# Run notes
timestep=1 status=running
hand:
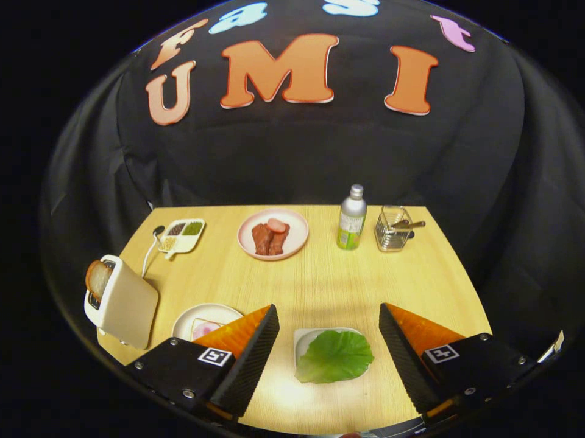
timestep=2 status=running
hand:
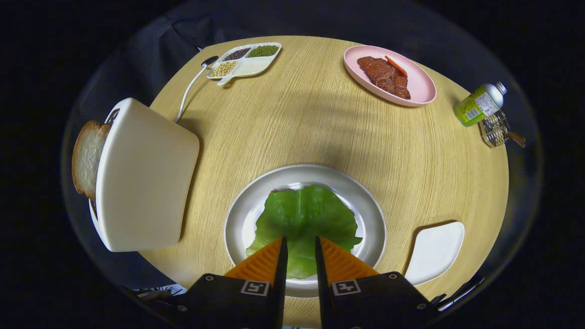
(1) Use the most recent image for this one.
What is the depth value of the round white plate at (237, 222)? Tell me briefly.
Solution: The camera is 199 millimeters from the round white plate at (237, 222).
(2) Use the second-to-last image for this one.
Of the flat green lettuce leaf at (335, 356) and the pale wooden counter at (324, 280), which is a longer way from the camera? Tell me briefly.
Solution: It would be the pale wooden counter.
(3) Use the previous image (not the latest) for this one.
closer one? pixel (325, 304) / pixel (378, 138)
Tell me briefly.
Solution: Looks like pixel (325, 304).
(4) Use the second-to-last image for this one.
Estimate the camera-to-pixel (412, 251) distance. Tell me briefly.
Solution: Close to 498 millimeters.
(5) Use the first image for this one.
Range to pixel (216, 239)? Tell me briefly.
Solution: Its depth is about 600 millimeters.
